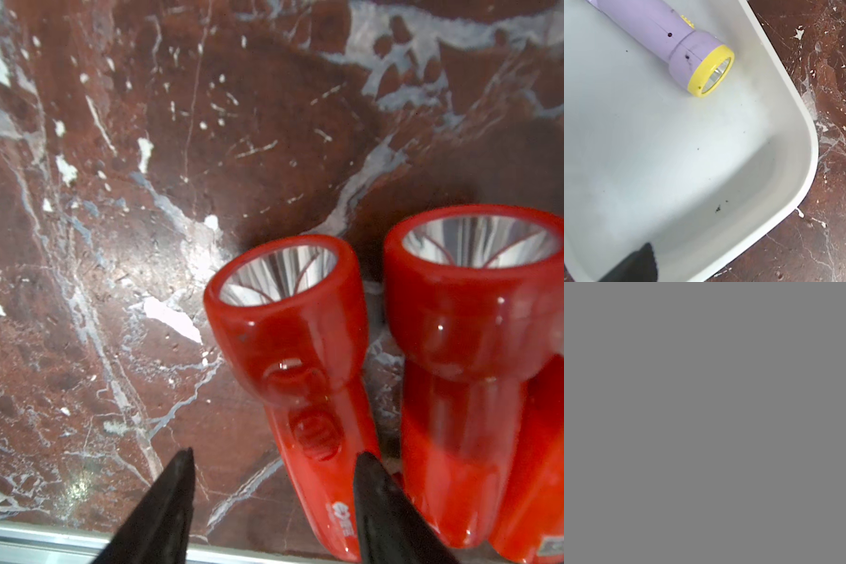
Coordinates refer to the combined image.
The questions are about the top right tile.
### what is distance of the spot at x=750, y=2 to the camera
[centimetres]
Approx. 32.5 cm

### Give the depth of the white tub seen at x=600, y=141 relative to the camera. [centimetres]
Approx. 30.3 cm

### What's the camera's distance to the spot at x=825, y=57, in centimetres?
Approx. 31.7 cm

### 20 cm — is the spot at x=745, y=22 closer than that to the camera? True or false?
False

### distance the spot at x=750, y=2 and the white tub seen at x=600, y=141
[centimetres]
Approx. 17.2 cm

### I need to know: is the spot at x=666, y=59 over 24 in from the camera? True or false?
False

